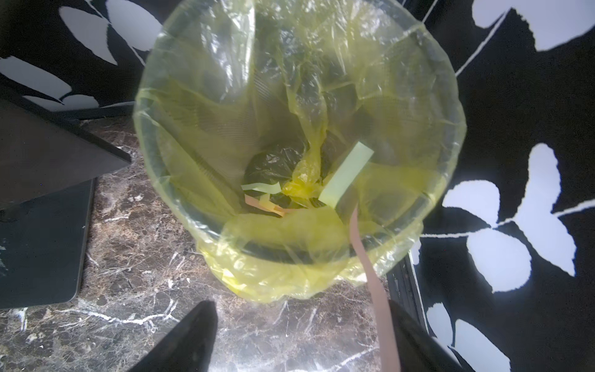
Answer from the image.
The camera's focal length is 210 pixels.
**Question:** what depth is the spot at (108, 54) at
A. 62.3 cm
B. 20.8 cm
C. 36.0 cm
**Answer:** C

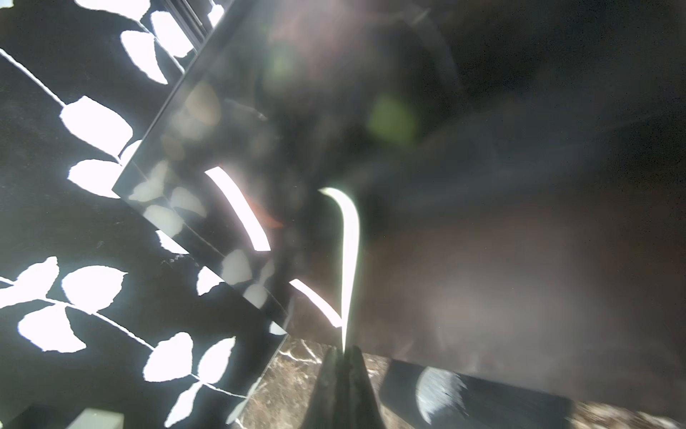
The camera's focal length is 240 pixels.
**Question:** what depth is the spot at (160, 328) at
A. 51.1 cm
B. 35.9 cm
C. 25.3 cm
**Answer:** A

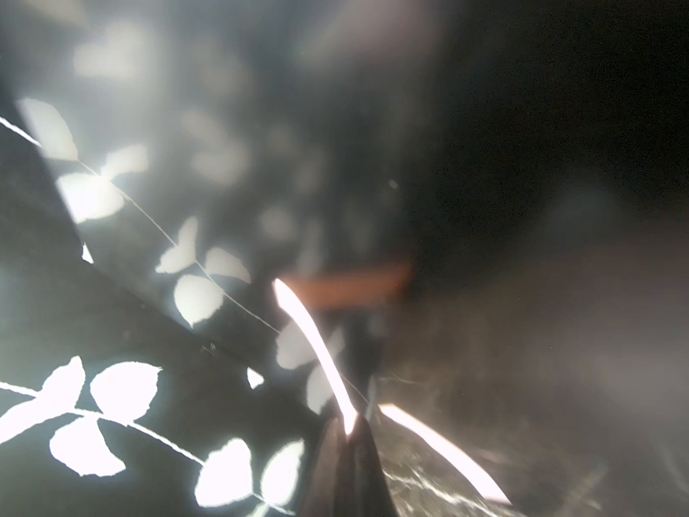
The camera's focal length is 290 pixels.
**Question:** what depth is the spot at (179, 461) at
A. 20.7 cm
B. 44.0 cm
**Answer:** B

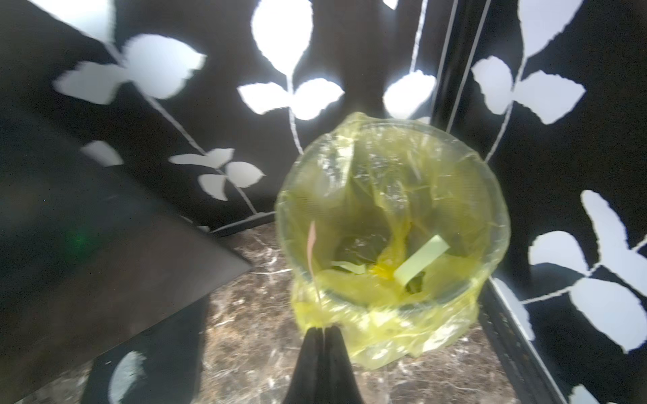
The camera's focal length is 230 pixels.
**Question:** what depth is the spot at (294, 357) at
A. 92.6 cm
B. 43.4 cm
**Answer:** B

